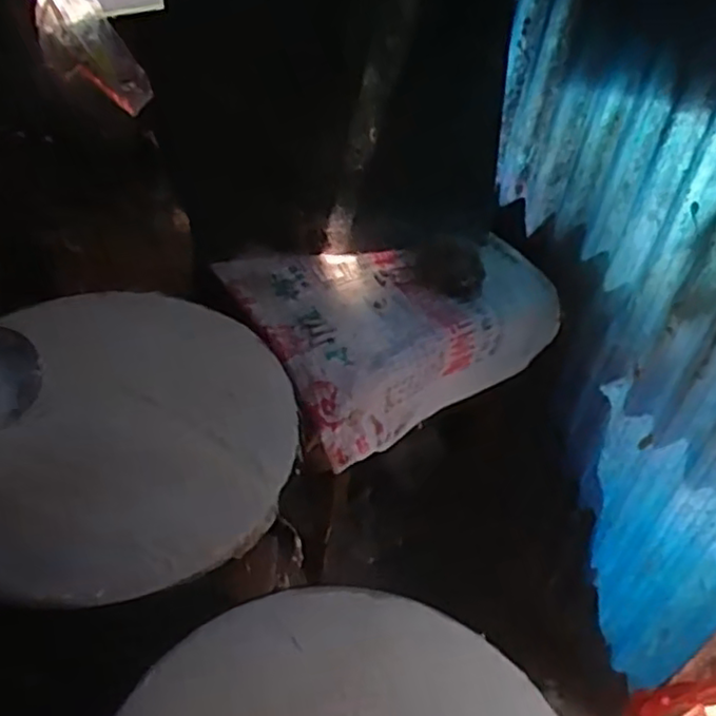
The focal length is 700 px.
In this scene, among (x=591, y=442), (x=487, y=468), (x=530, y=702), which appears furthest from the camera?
(x=487, y=468)

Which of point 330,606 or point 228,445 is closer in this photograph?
point 330,606

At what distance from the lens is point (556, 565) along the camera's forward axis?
1308mm

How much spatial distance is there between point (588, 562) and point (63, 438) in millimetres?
966

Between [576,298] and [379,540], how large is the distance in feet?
2.003

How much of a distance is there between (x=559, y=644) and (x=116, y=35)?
4.236ft

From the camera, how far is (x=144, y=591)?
1.860ft

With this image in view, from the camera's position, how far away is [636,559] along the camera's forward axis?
44.94 inches

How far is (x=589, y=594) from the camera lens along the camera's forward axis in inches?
49.98

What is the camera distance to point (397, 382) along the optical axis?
3.151ft

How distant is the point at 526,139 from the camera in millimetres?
1131

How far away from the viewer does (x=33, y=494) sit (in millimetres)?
585

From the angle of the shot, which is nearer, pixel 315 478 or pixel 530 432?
pixel 315 478

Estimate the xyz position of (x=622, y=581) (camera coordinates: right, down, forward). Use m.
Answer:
(0.446, 0.377, 1.188)

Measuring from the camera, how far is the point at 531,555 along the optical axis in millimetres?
1333

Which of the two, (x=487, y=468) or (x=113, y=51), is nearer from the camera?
(x=113, y=51)

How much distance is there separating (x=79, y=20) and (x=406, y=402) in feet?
2.443

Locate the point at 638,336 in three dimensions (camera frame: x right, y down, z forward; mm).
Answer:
(405, -30, 1023)

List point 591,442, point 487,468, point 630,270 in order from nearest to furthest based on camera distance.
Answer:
point 630,270 < point 591,442 < point 487,468

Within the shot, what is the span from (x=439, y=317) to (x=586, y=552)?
53.8 cm

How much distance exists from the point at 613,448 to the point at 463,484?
0.335 metres

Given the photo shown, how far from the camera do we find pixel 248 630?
0.571 metres

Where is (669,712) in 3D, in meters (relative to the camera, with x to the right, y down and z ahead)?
(0.496, 0.566, 1.122)
